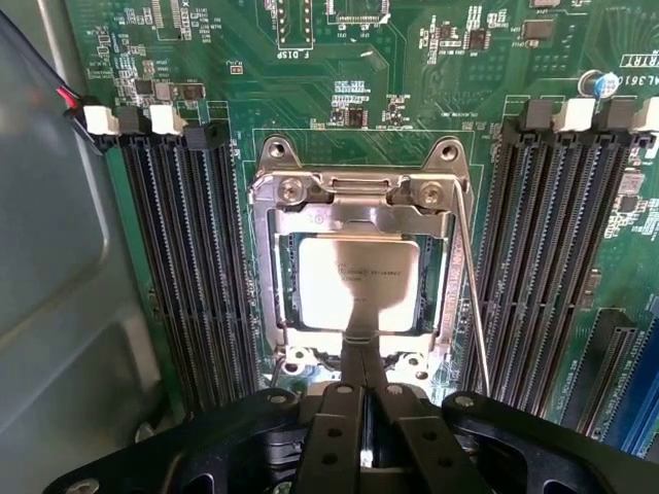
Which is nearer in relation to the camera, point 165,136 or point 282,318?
point 165,136

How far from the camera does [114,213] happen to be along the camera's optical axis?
15.1cm

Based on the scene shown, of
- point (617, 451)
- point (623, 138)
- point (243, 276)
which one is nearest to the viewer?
point (617, 451)

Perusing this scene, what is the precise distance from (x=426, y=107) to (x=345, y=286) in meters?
0.067

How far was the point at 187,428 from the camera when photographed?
91 millimetres

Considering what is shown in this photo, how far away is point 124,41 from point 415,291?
127 mm

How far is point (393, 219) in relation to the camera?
13.6 centimetres

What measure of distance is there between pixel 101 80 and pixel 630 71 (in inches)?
6.42

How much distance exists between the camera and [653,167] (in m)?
0.127

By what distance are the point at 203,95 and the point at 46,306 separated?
83 mm

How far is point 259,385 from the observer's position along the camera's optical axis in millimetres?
187

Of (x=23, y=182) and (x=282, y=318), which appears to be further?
(x=282, y=318)

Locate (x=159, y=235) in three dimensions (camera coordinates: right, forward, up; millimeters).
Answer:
(-64, 153, 6)

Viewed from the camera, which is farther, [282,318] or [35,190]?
[282,318]

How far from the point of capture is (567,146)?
4.46 inches

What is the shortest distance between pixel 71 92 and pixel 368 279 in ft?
0.369

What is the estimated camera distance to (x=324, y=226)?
13.9 cm

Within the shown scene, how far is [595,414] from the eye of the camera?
0.548 ft

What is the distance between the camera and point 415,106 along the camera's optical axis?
12.6 centimetres

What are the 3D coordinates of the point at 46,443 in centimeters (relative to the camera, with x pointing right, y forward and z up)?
(-9.0, 12.8, -6.1)

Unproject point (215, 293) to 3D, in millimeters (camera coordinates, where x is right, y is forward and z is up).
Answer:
(-45, 163, -17)

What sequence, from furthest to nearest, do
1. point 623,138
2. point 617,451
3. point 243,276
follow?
1. point 243,276
2. point 623,138
3. point 617,451

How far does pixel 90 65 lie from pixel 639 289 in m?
0.206
